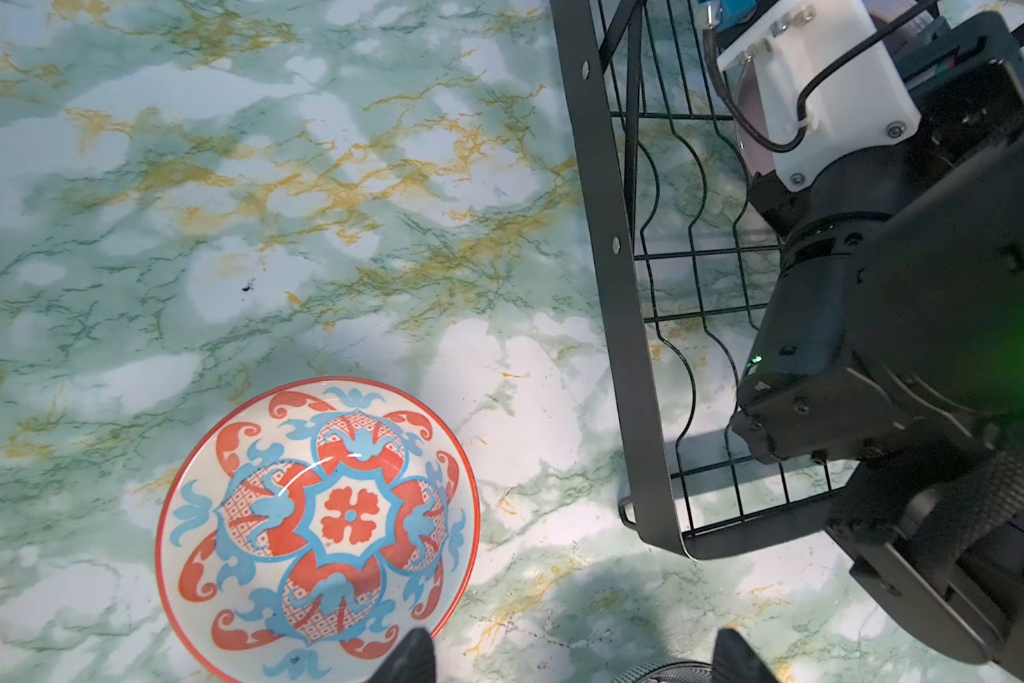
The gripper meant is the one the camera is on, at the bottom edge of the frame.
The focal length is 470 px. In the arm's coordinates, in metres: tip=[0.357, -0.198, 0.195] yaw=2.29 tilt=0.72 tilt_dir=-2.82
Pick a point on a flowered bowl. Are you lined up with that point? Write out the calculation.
Flowered bowl: pixel (316, 537)
Spot straight below the gripper: (475, 559)
Offset right in the picture ≈ -0.074 m
Offset up in the picture ≈ 0.006 m
Picture right, in the arm's axes = (cos(yaw), sin(yaw)) = (cos(2.29), sin(2.29)) = (-0.659, 0.752)
Picture up, in the arm's axes = (-sin(yaw), cos(yaw)) = (-0.752, -0.659)
Move = offset right * picture right + offset up * picture up = -0.074 * (-0.659, 0.752) + 0.006 * (-0.752, -0.659) = (0.044, -0.060) m
Target = tip + move = (0.357, -0.198) + (0.044, -0.060) = (0.401, -0.258) m
Distance to move = sqrt(0.044^2 + (-0.060)^2) = 0.074 m
Lined up (within 0.02 m)? 0.074 >= 0.02, so no
